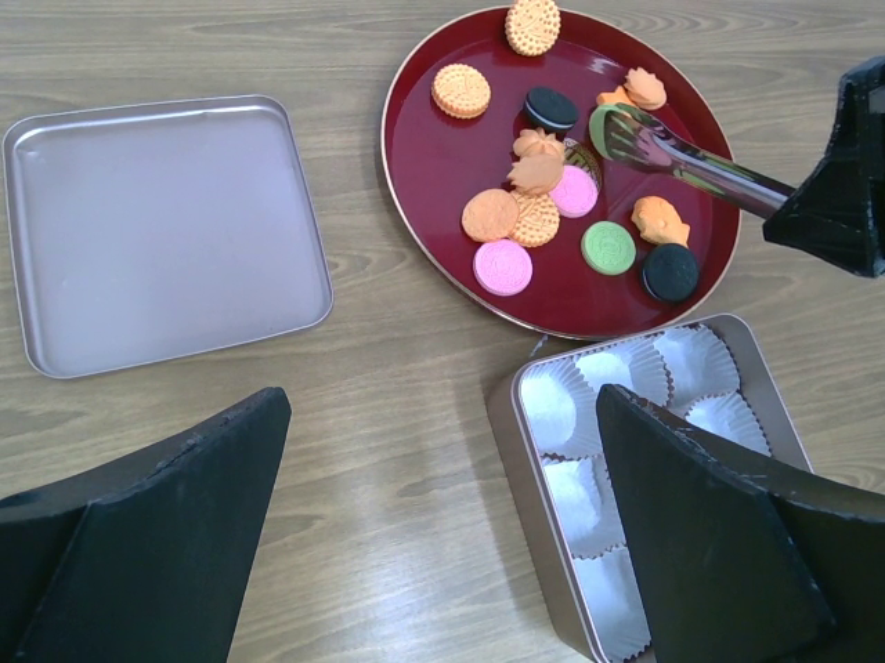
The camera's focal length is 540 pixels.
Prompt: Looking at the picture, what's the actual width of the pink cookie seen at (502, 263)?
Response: 4.3 centimeters

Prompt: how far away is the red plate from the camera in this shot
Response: 41.9 centimeters

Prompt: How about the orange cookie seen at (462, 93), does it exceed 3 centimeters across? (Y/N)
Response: Y

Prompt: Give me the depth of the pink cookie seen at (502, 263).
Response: 39.7 centimeters

